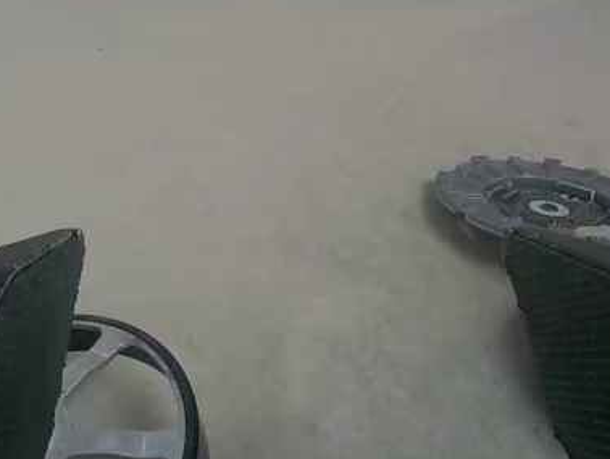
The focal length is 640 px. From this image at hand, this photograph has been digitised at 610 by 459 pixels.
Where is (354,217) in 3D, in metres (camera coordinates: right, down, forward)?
(0.018, -0.005, 0.246)

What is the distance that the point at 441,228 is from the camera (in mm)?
250

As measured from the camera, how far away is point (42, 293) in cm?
8.1

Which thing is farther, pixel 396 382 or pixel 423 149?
pixel 423 149

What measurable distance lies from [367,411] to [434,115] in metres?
0.181

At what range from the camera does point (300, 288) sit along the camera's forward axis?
21.2 centimetres

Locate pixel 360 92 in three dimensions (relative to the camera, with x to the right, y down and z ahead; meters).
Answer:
(0.028, -0.069, 0.326)

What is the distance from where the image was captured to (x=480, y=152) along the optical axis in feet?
0.985

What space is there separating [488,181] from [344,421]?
4.64 inches

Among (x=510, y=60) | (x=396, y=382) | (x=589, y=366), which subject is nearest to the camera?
(x=589, y=366)

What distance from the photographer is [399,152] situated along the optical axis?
288mm

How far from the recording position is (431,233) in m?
0.248

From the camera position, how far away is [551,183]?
253 millimetres

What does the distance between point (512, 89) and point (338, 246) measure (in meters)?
0.182

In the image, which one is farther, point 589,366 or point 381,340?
point 381,340

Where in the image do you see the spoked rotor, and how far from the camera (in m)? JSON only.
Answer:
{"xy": [112, 450], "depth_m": 0.142}

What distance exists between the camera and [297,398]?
18.0 centimetres

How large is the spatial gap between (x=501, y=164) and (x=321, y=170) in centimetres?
7.1
